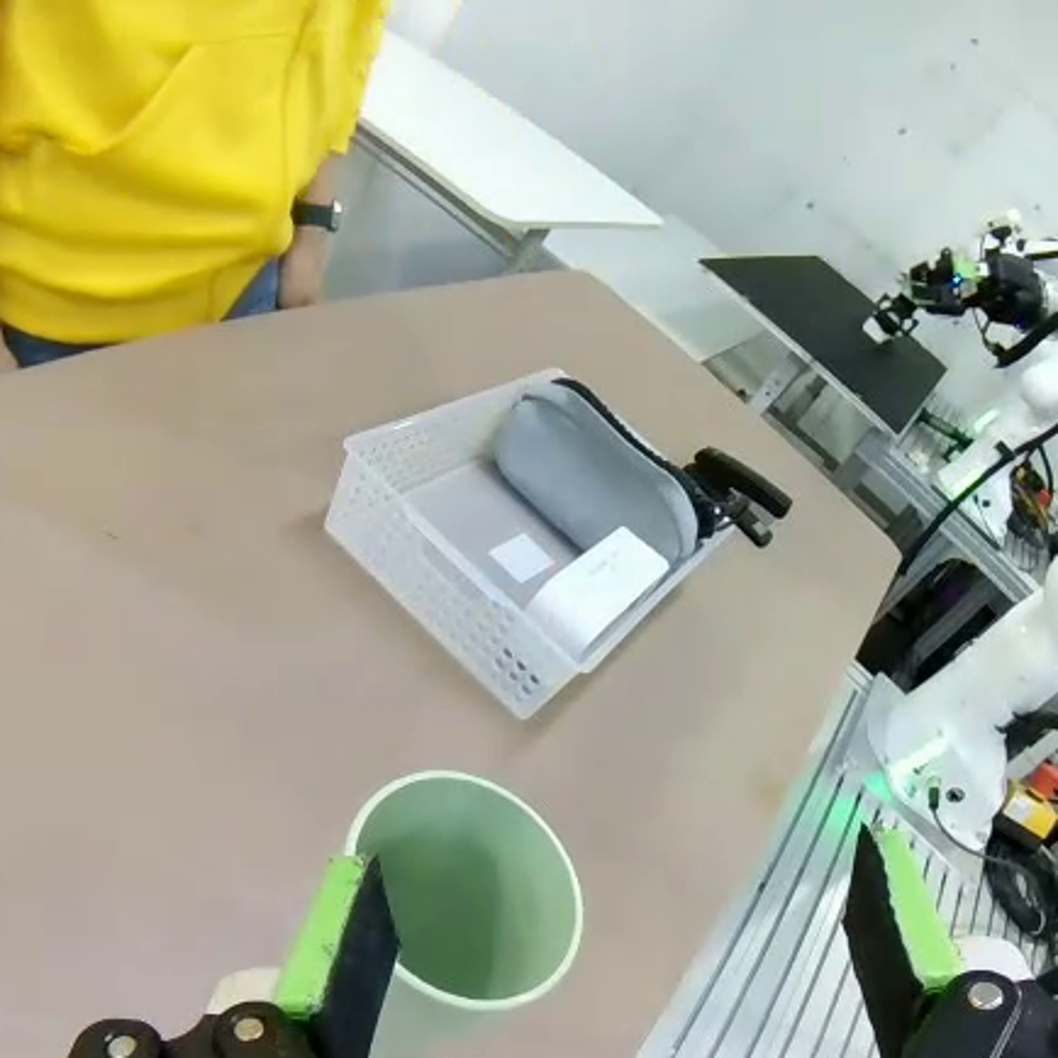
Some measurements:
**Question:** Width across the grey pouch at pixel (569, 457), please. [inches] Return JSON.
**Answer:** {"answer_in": 3.9}

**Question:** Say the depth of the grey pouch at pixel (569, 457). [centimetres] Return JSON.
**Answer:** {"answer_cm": 70.4}

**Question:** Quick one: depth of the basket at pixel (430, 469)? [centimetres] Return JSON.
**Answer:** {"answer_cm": 68.3}

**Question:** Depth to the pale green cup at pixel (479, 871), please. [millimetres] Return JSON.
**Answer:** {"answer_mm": 342}

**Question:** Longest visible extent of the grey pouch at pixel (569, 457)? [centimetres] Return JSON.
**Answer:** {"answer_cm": 18.3}

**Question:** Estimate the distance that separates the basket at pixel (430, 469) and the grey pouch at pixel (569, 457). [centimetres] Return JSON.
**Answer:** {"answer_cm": 11.2}

